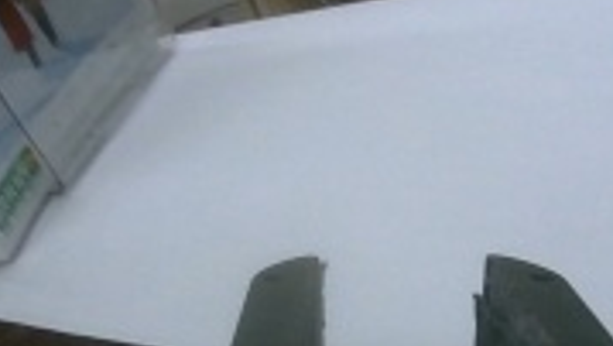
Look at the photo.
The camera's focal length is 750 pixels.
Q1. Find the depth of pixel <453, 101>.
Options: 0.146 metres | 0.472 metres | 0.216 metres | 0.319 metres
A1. 0.319 metres

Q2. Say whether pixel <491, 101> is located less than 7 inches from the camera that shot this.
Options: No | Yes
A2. No

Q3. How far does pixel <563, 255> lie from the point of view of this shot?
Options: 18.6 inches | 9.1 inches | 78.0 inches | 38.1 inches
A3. 9.1 inches

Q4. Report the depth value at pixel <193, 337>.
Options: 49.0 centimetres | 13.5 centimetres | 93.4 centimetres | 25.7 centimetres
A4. 25.7 centimetres

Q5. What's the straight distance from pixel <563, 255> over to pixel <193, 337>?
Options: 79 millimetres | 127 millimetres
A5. 127 millimetres

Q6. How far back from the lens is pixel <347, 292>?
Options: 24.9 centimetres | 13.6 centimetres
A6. 24.9 centimetres

